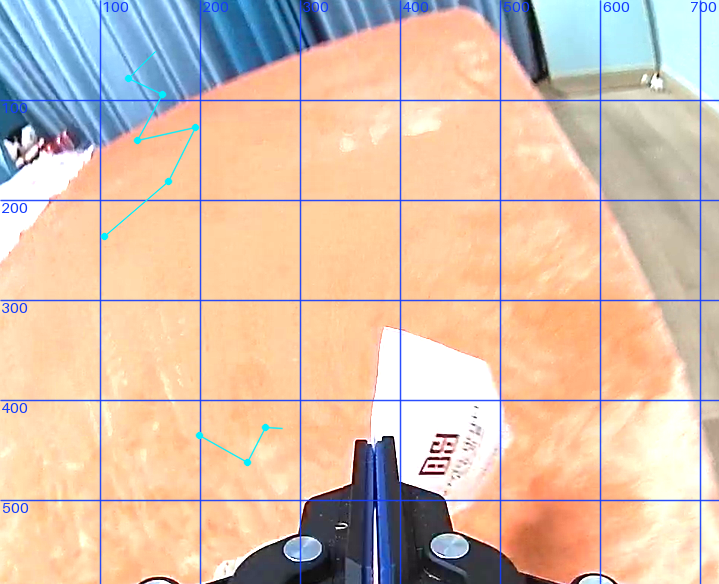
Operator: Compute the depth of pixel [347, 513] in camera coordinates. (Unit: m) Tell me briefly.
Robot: The camera is 0.094 metres from pixel [347, 513].
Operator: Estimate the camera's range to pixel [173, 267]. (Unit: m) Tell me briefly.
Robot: Approximately 0.579 metres.
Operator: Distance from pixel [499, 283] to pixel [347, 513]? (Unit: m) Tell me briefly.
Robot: I'd say 0.284 metres.
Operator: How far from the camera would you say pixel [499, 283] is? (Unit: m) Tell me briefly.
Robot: I'd say 0.350 metres.
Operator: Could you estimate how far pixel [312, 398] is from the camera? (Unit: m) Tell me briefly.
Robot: About 0.337 metres from the camera.
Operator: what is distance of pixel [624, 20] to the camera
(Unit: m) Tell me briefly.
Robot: The camera is 1.435 metres from pixel [624, 20].
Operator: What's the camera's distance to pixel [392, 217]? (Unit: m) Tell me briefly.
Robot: Its depth is about 0.466 metres.
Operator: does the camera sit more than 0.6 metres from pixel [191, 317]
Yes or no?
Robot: No
